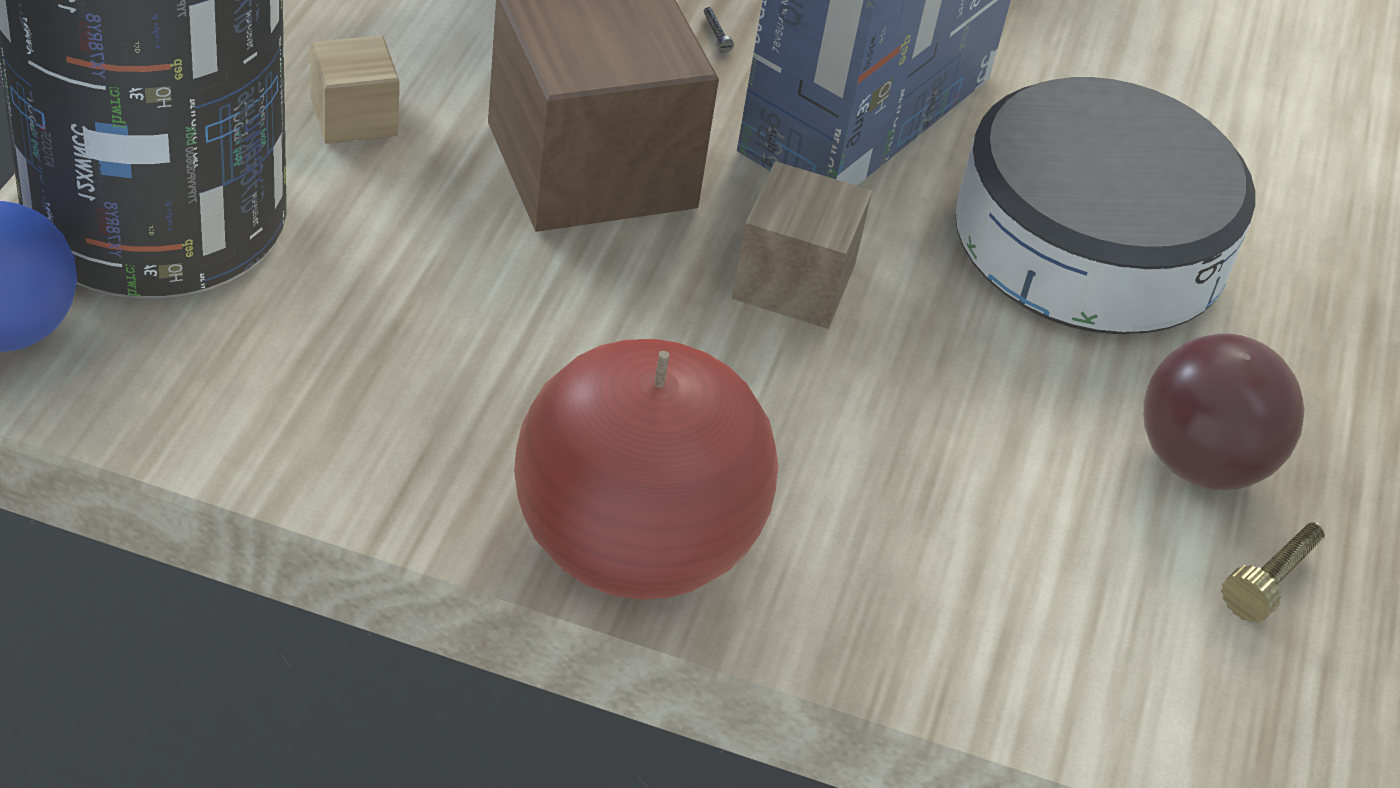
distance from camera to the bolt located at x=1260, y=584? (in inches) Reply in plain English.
It's 22.4 in away.
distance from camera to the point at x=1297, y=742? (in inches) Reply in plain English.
It's 21.7 in away.
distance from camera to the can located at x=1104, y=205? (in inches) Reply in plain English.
It's 25.0 in away.
